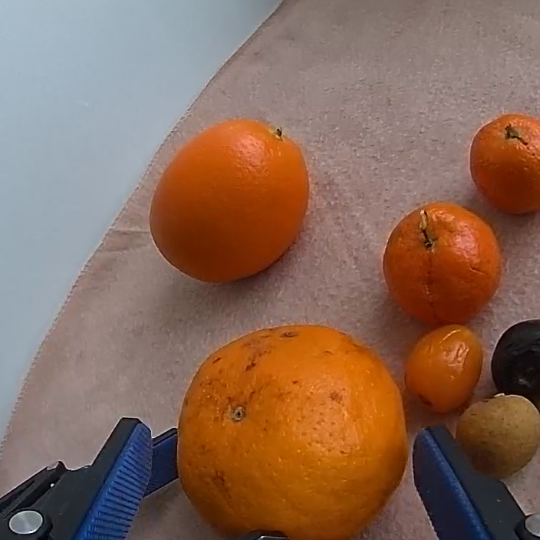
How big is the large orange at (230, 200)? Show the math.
Real span: about 7.2 cm
Opposite edges: (201, 279), (259, 122)
Span in pixels = sqrt((259 - 201)^2 + (279 - 122)^2) = 167 px
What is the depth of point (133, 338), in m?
0.245
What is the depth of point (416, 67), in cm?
21.6
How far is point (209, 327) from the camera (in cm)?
21.8
